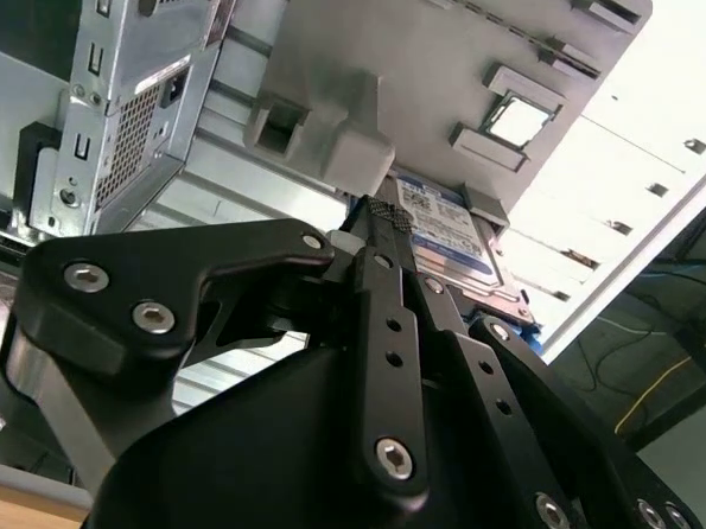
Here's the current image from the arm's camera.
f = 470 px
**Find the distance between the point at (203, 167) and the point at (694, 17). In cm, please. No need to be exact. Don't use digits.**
Thirty-six centimetres

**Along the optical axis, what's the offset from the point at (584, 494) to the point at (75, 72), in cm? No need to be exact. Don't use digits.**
Nine centimetres

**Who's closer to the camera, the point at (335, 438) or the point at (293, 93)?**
The point at (335, 438)

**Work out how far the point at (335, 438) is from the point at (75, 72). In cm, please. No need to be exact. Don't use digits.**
Eighteen centimetres

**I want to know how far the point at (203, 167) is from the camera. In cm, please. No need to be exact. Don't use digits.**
Thirty-eight centimetres

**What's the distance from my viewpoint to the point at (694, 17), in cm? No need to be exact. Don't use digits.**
Thirty-one centimetres

